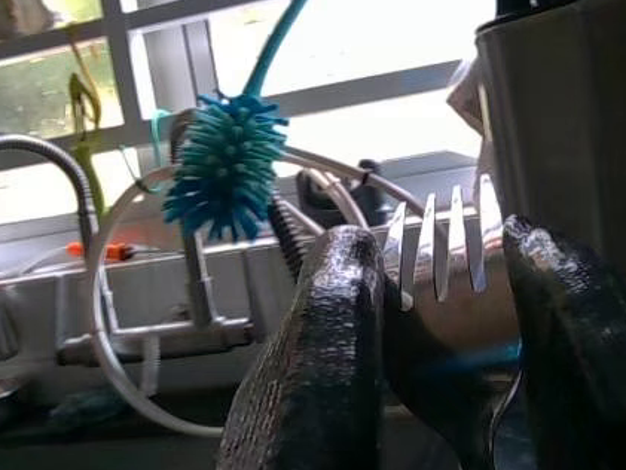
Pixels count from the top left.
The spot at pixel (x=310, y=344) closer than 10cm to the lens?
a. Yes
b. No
a. Yes
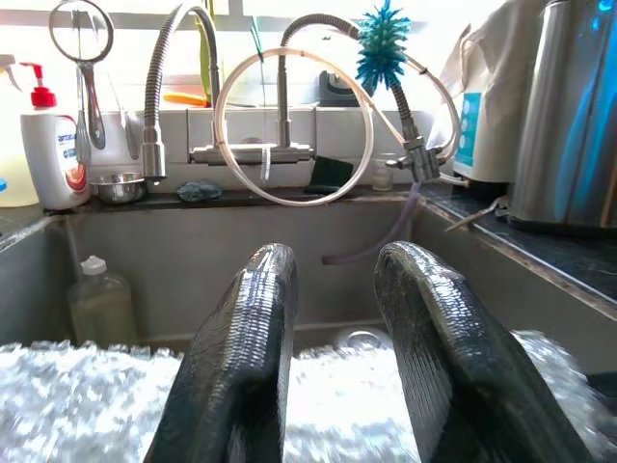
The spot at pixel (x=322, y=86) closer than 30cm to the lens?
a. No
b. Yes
a. No
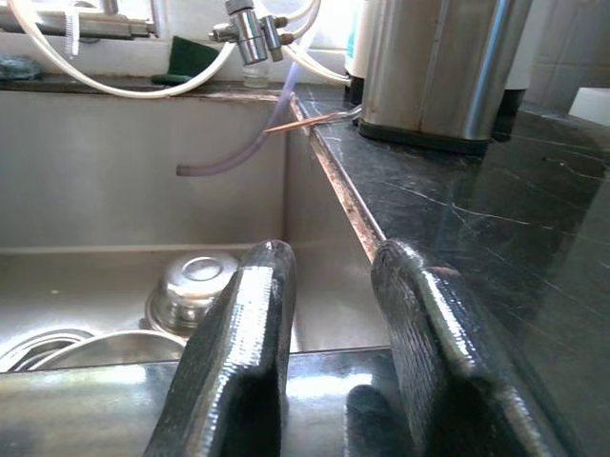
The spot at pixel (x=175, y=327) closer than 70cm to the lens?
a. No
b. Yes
b. Yes
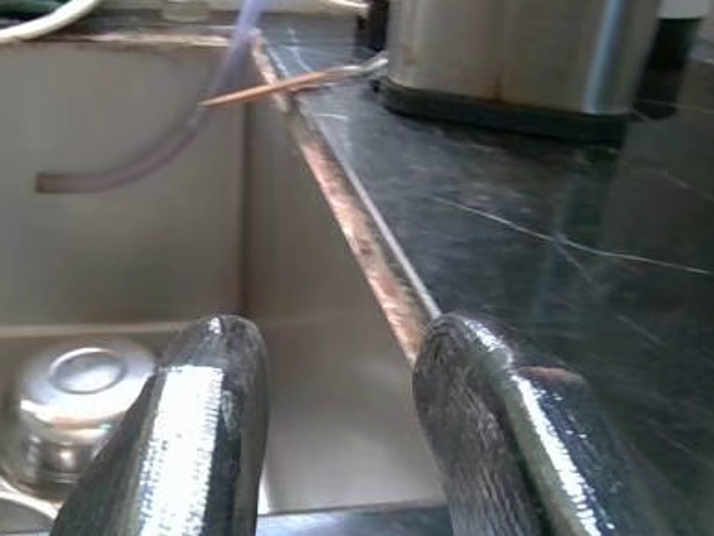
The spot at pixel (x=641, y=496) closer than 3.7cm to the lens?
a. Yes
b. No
b. No
